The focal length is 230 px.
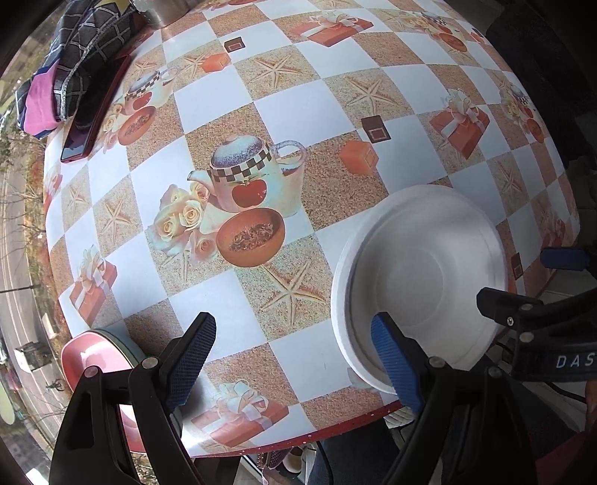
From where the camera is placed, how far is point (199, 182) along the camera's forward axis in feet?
0.557

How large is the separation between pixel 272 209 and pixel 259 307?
7.5 centimetres

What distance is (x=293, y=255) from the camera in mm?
170

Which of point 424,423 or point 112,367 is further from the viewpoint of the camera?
point 112,367

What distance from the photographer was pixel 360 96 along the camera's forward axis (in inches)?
6.45

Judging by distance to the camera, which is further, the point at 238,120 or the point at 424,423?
the point at 238,120

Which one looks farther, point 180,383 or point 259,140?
point 259,140

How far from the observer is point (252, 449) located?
17.4 centimetres

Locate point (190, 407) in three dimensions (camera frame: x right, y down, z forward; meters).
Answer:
(-0.102, 0.153, 0.174)

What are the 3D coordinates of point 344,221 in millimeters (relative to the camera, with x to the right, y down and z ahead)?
(38, -24, 167)

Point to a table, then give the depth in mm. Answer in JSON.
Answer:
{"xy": [336, 97], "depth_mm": 165}

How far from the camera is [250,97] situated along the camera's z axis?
167mm

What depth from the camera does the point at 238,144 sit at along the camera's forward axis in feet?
0.554

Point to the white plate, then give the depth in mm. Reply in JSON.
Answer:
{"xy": [422, 272], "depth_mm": 161}

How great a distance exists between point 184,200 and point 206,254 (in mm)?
49

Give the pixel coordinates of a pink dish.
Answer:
(93, 358)

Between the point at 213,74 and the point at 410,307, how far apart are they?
281mm

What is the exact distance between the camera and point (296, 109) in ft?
0.545

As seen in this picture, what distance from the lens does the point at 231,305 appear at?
17.2 centimetres

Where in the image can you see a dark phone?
(93, 112)

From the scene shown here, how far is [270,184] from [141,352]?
0.612 feet
